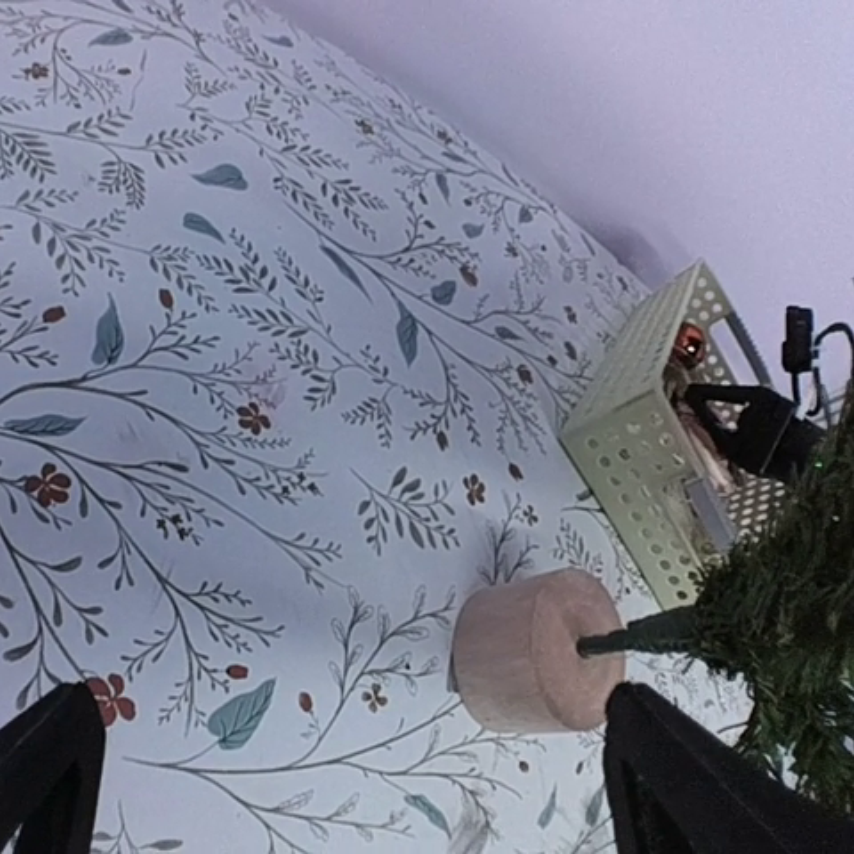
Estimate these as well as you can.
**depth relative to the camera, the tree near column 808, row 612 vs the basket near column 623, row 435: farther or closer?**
closer

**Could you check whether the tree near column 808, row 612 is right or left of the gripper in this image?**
right

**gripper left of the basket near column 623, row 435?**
yes

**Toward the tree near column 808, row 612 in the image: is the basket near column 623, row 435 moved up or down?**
down

